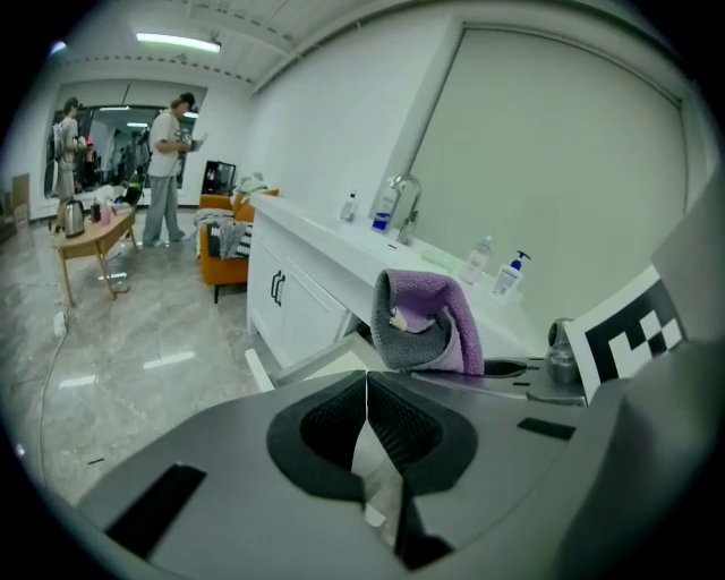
depth at the spot at pixel x=331, y=244: 31.4 centimeters
depth at the open drawer @ x=258, y=369: 21.0 centimeters
depth at the spot at pixel x=454, y=329: 12.0 centimeters
depth at the spot at pixel x=305, y=214: 61.5 centimeters
depth at the spot at pixel x=485, y=172: 61.1 centimeters
